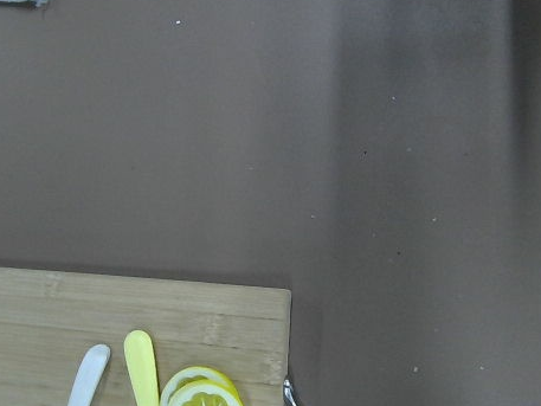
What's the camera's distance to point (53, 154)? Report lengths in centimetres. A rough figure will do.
About 46 centimetres
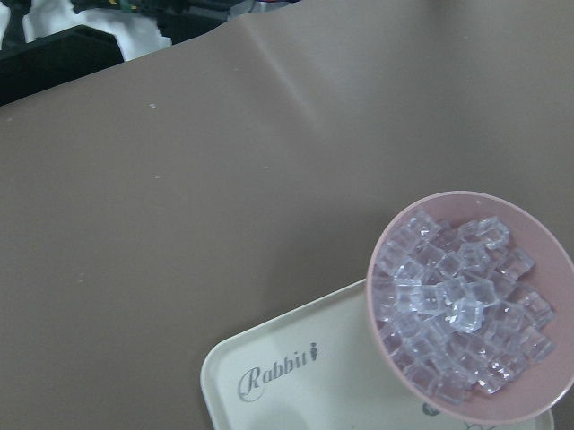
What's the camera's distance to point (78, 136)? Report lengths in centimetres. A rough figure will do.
About 48 centimetres
